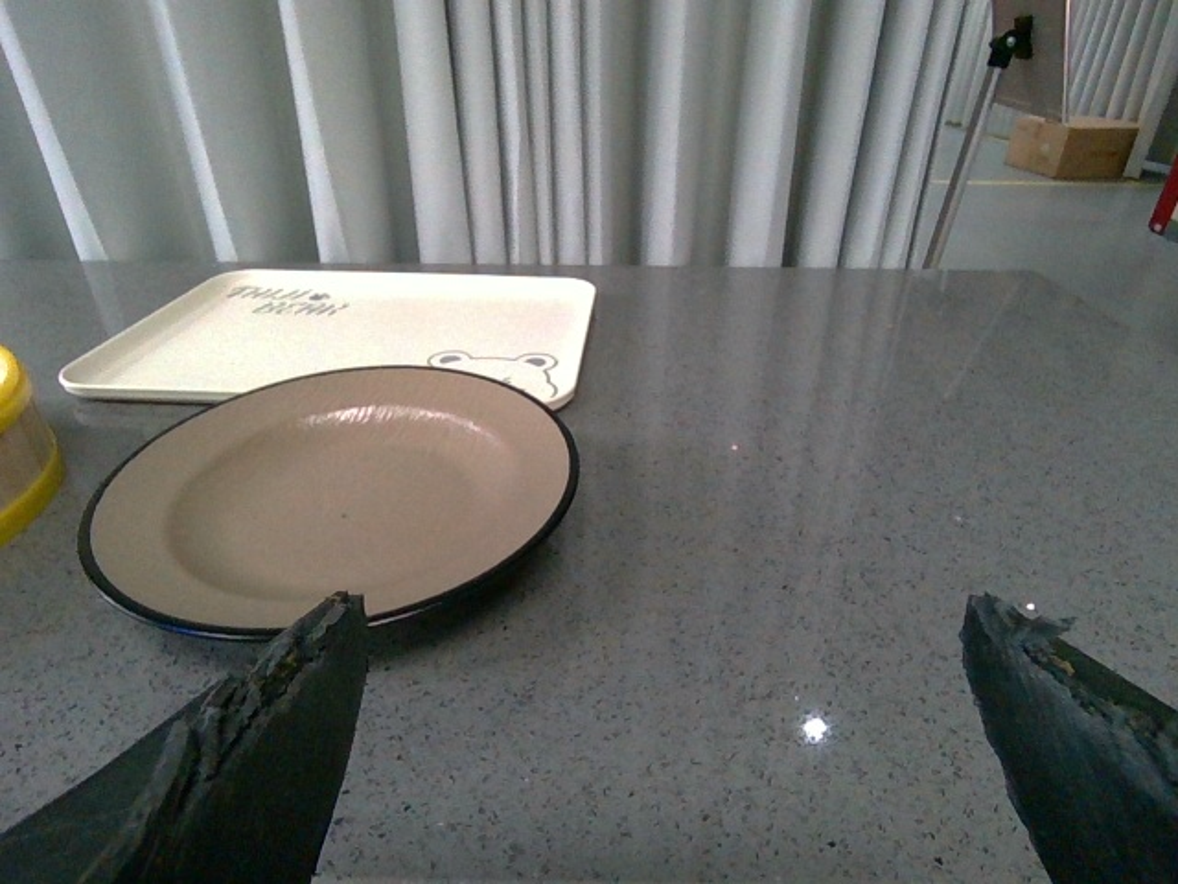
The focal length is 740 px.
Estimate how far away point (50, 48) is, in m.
0.697
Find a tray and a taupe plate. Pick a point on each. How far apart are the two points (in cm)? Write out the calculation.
Tray: at (251, 330), depth ~ 62.5 cm
Taupe plate: at (391, 487), depth ~ 38.8 cm
Difference across the image ~ 22.2 cm
Depth difference = 62.5 - 38.8 = 23.7 cm
Straight-line distance = sqrt(difference across the image**2 + depth difference**2) = sqrt(22.2**2 + 23.7**2) = 32.5 cm
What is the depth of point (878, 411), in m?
0.505
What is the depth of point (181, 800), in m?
0.062
